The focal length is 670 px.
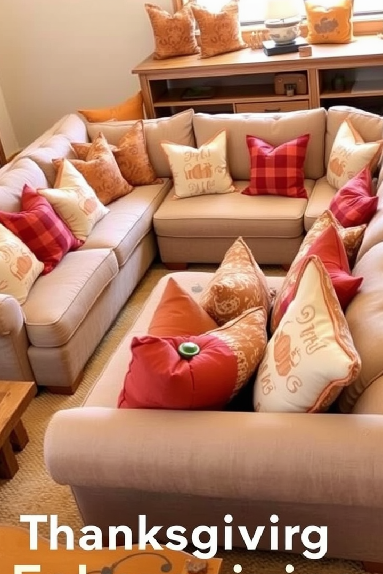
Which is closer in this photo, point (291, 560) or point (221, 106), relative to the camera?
point (291, 560)

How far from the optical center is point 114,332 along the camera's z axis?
11.1 feet

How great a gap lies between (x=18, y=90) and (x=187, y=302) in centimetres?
399

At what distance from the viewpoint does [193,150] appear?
3.71 m

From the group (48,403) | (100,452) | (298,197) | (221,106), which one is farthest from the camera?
(221,106)

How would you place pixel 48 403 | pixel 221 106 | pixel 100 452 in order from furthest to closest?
1. pixel 221 106
2. pixel 48 403
3. pixel 100 452

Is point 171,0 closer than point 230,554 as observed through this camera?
No

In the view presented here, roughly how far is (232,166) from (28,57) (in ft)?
8.09

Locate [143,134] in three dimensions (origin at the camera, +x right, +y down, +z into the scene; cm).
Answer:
(-28, -90, 393)

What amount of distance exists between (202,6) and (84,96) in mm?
1285

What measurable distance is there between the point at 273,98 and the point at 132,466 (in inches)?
128

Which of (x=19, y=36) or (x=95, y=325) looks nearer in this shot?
(x=95, y=325)

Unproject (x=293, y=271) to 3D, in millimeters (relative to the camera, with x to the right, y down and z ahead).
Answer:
(346, -53, 2287)

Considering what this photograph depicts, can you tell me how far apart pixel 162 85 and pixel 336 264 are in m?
3.17

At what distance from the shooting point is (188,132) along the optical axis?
153 inches

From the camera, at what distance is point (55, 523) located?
2390 mm

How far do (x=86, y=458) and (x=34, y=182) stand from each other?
1.95m

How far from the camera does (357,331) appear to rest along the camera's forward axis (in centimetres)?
198

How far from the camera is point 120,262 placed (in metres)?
3.38

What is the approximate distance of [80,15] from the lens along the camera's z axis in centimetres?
502

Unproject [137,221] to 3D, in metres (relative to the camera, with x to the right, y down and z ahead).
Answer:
(-0.29, -0.35, 3.56)

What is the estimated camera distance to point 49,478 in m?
2.61

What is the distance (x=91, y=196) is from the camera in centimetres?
352
